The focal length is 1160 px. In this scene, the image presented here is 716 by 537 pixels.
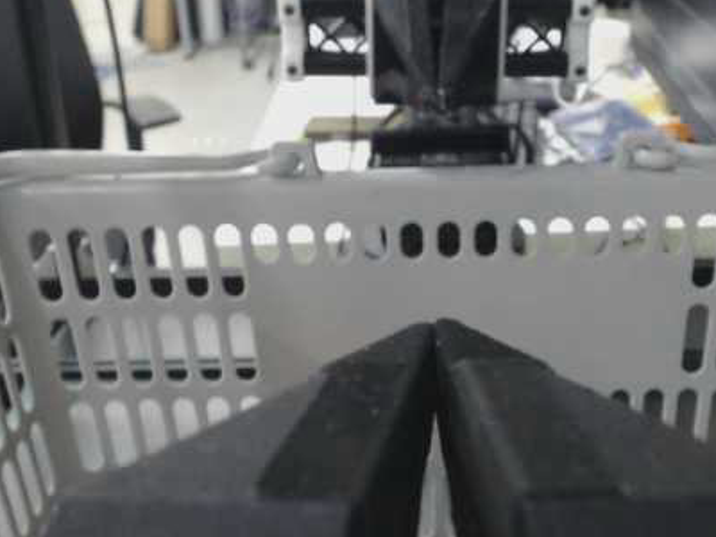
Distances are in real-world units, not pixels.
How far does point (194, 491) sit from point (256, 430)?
0.052 feet

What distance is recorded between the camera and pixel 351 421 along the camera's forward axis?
10.7 centimetres

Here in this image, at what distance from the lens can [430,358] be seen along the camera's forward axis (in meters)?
0.140

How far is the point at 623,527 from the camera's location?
0.081 meters

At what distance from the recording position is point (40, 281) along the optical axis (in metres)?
0.433

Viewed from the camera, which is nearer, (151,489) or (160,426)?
(151,489)

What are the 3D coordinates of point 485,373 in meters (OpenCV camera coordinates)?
(0.014, 0.011, 0.122)

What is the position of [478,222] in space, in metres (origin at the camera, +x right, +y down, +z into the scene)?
(0.043, -0.016, 0.411)

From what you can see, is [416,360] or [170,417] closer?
[416,360]

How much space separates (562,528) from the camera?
0.081m

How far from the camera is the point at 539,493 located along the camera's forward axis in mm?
86

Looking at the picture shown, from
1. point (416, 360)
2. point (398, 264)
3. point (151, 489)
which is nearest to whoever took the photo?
point (151, 489)

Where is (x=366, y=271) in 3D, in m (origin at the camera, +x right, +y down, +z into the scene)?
(0.003, 0.001, 0.423)

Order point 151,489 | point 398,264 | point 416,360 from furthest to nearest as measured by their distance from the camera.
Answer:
1. point 398,264
2. point 416,360
3. point 151,489

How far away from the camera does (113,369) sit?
1.492 ft

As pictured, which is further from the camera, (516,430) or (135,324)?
(135,324)

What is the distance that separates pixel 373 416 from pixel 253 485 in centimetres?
2.1

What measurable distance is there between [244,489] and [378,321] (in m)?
0.344

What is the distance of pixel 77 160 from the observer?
0.423 m

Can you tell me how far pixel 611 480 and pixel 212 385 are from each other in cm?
36.4

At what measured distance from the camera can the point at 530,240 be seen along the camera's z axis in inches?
16.36

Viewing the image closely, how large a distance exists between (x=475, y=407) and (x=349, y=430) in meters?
0.013
